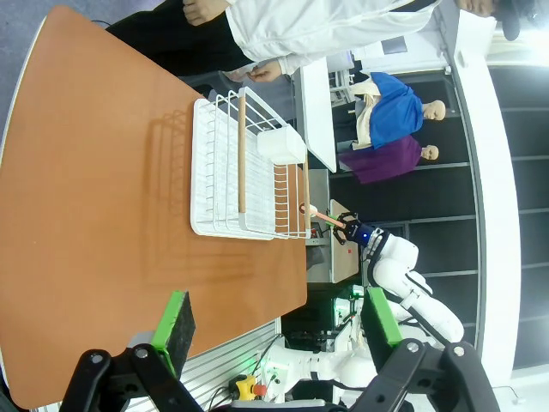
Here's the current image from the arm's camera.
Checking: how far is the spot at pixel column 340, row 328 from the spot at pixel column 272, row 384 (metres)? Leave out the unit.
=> 1.11
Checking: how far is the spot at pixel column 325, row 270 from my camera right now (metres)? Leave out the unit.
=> 2.15
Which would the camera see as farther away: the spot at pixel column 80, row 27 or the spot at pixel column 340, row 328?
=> spot at pixel column 340, row 328
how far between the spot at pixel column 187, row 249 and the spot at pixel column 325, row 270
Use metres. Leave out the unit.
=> 1.67
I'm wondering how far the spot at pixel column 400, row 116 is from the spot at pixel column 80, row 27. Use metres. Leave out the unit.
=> 2.48
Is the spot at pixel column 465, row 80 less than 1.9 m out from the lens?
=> No.
